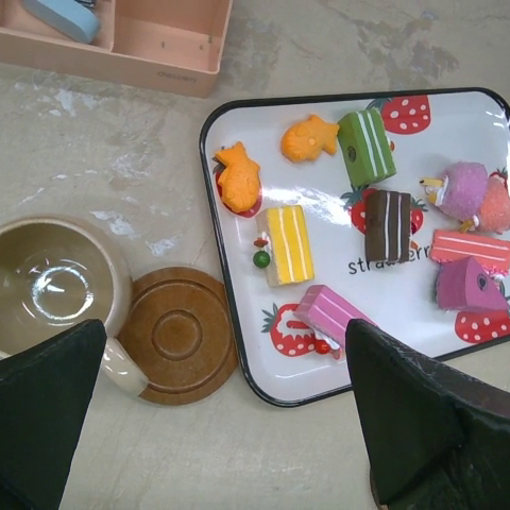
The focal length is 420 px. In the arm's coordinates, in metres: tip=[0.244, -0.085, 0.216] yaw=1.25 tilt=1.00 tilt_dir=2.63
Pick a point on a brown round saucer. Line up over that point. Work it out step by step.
Brown round saucer: at (175, 334)
Spot straight below the gripper: (166, 323)
Offset right in the image ≈ 0.008 m
Offset up in the image ≈ -0.009 m
Image right, in the arm's axes = (cos(yaw), sin(yaw)) = (cos(1.25), sin(1.25)) = (0.315, 0.949)
Image up, in the arm's axes = (-sin(yaw), cos(yaw)) = (-0.949, 0.315)
Move = offset right × image right + offset up × image up = 0.008 × (0.315, 0.949) + (-0.009) × (-0.949, 0.315) = (0.011, 0.005) m
Target = tip + move = (0.244, -0.085) + (0.011, 0.005) = (0.255, -0.080) m
Distance to move = √(0.011² + 0.005²) = 0.012 m
Lined up before moving (within 0.02 m)? 0.012 < 0.02, so yes
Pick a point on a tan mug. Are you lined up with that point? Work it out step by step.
Tan mug: at (41, 275)
Spot straight below the gripper: (166, 323)
Offset right in the image ≈ -0.093 m
Offset up in the image ≈ 0.035 m
Image right, in the arm's axes = (cos(yaw), sin(yaw)) = (cos(1.25), sin(1.25)) = (0.315, 0.949)
Image up, in the arm's axes = (-sin(yaw), cos(yaw)) = (-0.949, 0.315)
Move = offset right × image right + offset up × image up = -0.093 × (0.315, 0.949) + 0.035 × (-0.949, 0.315) = (-0.063, -0.077) m
Target = tip + move = (0.244, -0.085) + (-0.063, -0.077) = (0.181, -0.162) m
Distance to move = √((-0.063)² + (-0.077)²) = 0.099 m
Lined up (within 0.02 m)? 0.099 ≥ 0.02, so no
